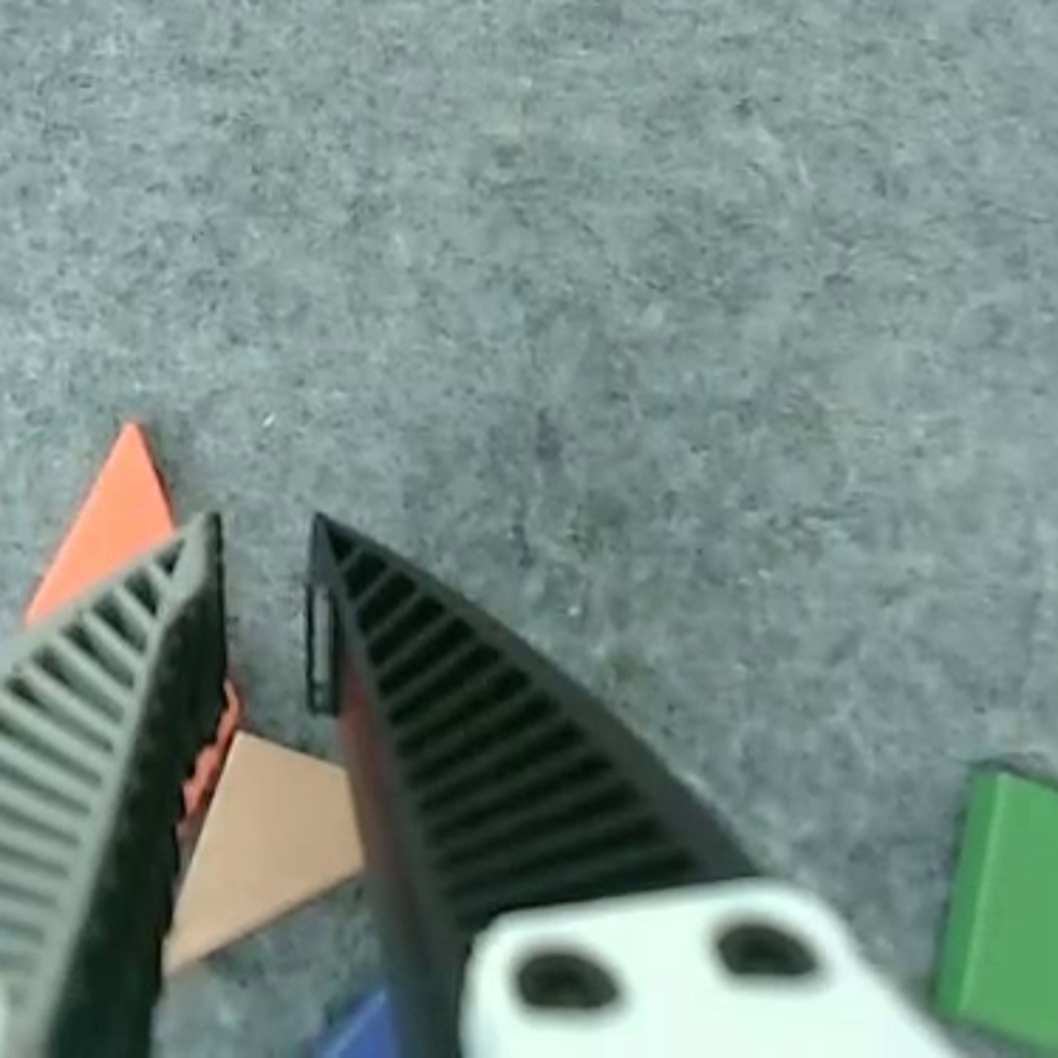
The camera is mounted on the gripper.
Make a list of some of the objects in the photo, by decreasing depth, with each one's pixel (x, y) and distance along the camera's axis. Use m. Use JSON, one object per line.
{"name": "orange triangular block", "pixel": [125, 513], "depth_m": 0.190}
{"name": "orange triangular block", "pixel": [278, 833], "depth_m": 0.176}

